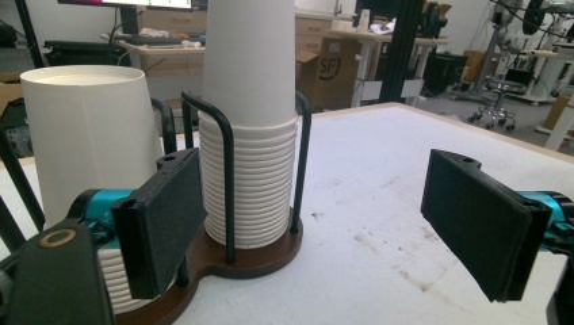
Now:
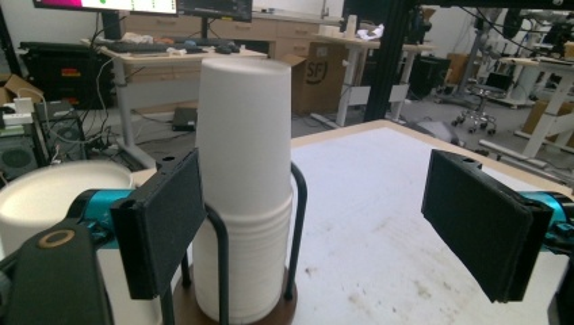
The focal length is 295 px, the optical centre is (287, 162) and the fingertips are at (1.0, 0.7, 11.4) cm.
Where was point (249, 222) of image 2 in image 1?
[254, 134]
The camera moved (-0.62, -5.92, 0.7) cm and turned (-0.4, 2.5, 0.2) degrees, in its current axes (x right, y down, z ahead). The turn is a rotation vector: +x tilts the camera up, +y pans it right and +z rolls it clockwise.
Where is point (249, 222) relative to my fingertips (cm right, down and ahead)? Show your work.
In image 1: (254, 134)
Lens distortion: small
Corrected for the turn = (254, 134) rotated by (0.4, -2.5, -0.2) degrees = (241, 132)
Parallax in y = 132 − 222 = -90 px
Pixels from centre = 132 − 162 = -30 px
Depth = (focal length × move down − pixels from centre × move ahead) / parallax = (295 × (-5.92) − (-30) × 0.7) / (-90) = (-1746.4 − (-21)) / (-90) = -1725.4 / (-90) = 19.2 cm
Right of the camera = (x − centre x) × depth / focal length = (249 − 287) × 19.2 / 295 = -2.5 cm
Down from the camera = (y − centre y) × depth / focal length = (222 − 162) × 19.2 / 295 = 3.9 cm
Offset = (right, down, depth) − fingertips = (-2.5, 3.9, 19.2) − (1.0, 0.7, 11.4) = (-3.5, 3.2, 7.8) cm
Is that point where the fingertips would close? no
